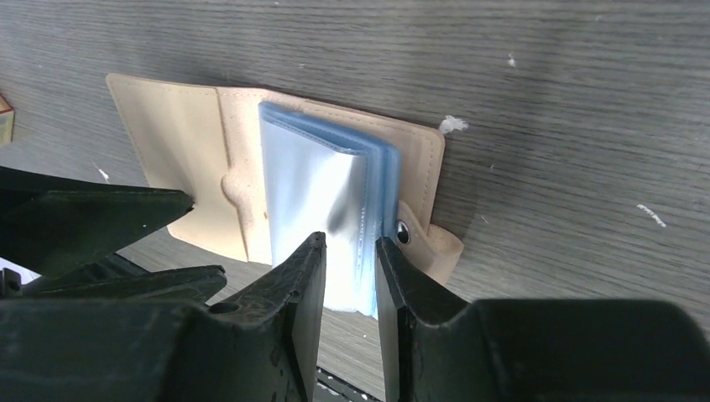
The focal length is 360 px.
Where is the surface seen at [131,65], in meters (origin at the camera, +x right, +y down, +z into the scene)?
(-0.123, -0.075, 0.199)

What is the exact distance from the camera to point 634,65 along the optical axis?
0.092 meters

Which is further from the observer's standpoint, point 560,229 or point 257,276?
point 257,276

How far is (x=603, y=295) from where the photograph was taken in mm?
125

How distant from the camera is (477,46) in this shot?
0.355ft

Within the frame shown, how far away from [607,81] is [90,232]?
21.5 cm

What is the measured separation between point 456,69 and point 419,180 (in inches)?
1.64

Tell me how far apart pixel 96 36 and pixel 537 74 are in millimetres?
228

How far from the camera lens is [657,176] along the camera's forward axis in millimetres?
101

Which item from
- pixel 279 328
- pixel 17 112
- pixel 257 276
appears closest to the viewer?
pixel 279 328

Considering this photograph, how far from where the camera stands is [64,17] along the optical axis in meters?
0.210

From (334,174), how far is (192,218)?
0.372 ft

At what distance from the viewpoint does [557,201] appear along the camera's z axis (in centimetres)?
11.8

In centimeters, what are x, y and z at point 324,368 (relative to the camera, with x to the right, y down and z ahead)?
(-2.1, 11.7, 25.3)

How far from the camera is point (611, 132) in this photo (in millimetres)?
101

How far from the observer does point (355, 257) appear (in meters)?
0.156

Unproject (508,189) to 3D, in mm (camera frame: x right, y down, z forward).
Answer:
(53, -4, 125)

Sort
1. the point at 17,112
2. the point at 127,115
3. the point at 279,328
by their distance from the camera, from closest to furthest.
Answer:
the point at 279,328, the point at 127,115, the point at 17,112

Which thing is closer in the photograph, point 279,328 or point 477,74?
point 279,328

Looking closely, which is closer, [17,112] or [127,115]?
[127,115]

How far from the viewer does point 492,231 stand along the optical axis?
0.135m

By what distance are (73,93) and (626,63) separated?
307 millimetres

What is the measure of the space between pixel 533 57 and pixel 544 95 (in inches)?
0.45
